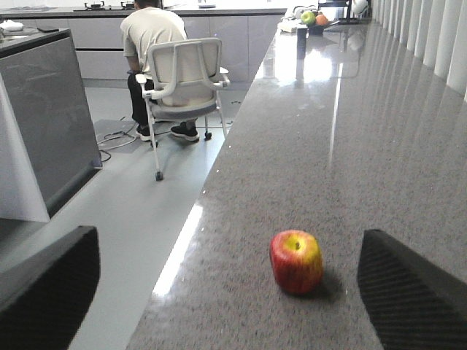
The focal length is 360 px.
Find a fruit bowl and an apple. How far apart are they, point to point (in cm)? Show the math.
Fruit bowl: pixel (315, 17), depth ≈ 217.9 cm
Apple: pixel (295, 261), depth ≈ 43.8 cm
Gap in the image plane ≈ 108.5 cm
Depth gap = 217.9 - 43.8 = 174.1 cm
Total distance = √(gap in the image plane² + depth gap²) = √(108.5² + 174.1²) = 205.1 cm
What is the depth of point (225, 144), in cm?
88.6
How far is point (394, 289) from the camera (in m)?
0.10
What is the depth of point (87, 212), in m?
2.14
